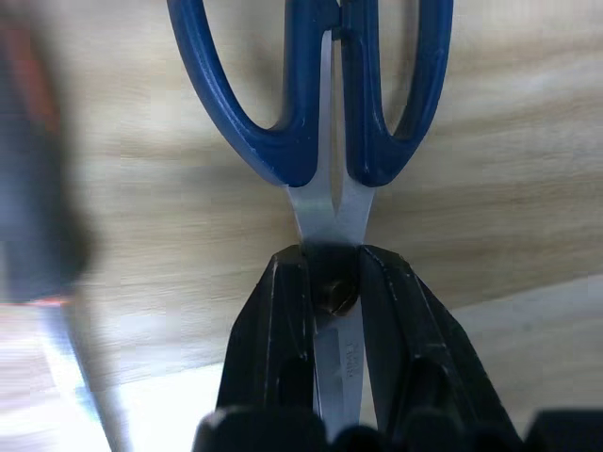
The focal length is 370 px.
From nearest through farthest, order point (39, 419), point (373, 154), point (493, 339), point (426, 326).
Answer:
point (426, 326) < point (373, 154) < point (39, 419) < point (493, 339)

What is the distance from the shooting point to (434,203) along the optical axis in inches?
5.01

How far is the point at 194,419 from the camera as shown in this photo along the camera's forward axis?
0.409ft

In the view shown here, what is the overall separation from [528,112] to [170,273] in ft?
0.447

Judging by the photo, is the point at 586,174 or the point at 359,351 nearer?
the point at 359,351

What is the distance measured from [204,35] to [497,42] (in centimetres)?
10.8

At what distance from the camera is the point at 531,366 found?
13.9cm

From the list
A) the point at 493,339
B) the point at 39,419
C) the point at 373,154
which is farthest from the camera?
the point at 493,339

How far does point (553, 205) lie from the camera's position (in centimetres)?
13.6

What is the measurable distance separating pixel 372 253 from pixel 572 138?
10.2 cm

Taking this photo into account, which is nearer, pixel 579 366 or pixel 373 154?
pixel 373 154

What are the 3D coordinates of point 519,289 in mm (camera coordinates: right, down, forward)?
(81, 23, 136)

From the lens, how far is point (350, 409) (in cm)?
11.0

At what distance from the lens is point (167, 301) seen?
0.119 m

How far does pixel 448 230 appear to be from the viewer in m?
0.129

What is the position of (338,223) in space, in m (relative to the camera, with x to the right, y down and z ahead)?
(0.010, -0.001, 0.095)

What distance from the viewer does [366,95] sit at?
0.088 m

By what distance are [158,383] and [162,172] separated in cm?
7.0

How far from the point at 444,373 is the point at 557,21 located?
139 mm

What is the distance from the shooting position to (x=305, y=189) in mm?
89

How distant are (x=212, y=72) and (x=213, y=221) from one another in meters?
0.055

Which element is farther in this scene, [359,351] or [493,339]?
[493,339]

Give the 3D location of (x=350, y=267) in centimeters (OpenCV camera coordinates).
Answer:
(1.3, 1.1, 9.8)
